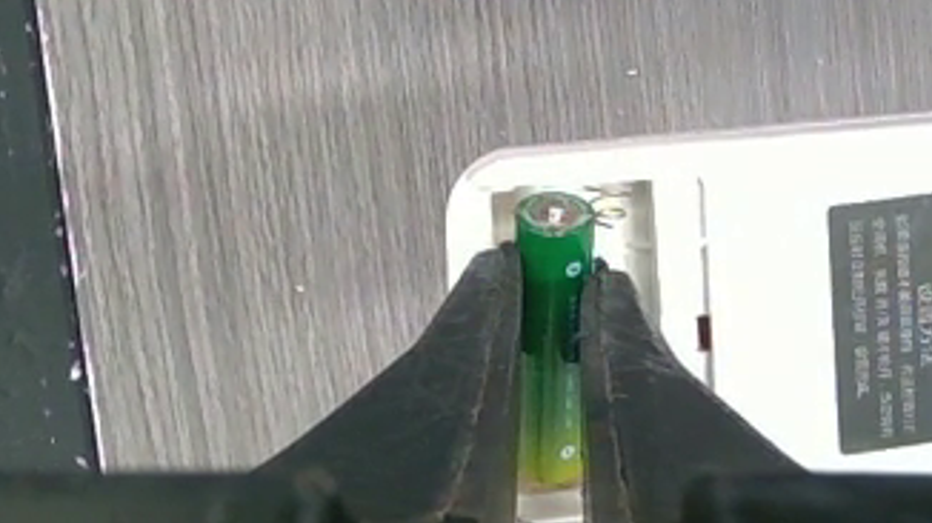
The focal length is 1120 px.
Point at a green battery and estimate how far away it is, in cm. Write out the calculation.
Position in the image: (556, 295)
Edge pixels: (554, 192), (554, 490)
Apparent size = 490 − 192 = 298 px
Physical size ≈ 3.7 cm
Depth = focal length × physical size / apparent size = 1120 × 3.7 / 298 = 13.9 cm
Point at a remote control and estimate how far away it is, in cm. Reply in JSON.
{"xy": [881, 318], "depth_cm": 15.2}
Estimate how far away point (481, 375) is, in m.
0.101
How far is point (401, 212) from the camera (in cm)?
32.8
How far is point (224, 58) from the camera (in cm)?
30.2
